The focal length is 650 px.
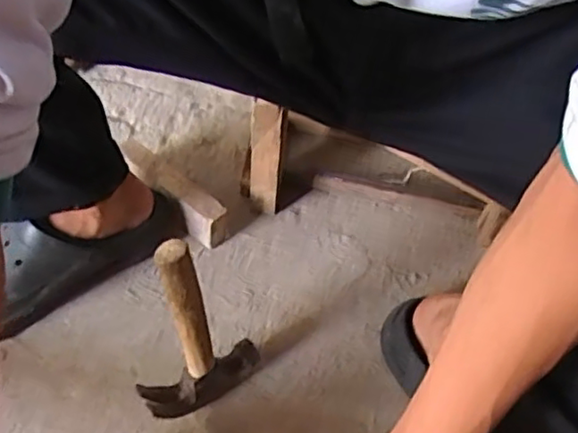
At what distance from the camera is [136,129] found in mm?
891

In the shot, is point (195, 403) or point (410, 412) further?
point (195, 403)

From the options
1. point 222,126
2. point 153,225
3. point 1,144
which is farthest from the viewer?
point 222,126

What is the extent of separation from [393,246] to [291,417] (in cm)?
24.7

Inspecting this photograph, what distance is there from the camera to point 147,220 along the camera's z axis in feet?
2.407

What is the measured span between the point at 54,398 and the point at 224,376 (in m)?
0.175

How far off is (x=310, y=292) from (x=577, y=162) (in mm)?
453

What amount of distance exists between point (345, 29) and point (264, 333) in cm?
36.9

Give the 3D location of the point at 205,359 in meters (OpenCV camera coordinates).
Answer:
(-0.080, 0.137, 0.623)

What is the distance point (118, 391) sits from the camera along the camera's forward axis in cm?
67.6

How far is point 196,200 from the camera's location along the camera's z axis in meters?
0.760

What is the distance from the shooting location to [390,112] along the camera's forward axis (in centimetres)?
52.0

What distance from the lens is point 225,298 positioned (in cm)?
74.8

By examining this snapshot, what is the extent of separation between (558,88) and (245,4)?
22.9 centimetres

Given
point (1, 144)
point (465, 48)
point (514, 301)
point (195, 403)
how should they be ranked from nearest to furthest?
1. point (1, 144)
2. point (514, 301)
3. point (465, 48)
4. point (195, 403)

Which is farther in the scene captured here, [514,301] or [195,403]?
[195,403]

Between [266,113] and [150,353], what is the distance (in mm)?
286

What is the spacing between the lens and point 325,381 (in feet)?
2.292

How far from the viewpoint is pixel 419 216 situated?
822 millimetres

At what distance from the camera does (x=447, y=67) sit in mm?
477

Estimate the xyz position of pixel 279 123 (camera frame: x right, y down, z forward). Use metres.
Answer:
(-0.011, -0.098, 0.691)

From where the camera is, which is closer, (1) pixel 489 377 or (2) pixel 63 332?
(1) pixel 489 377

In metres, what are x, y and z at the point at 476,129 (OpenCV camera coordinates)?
(0.143, -0.066, 0.503)
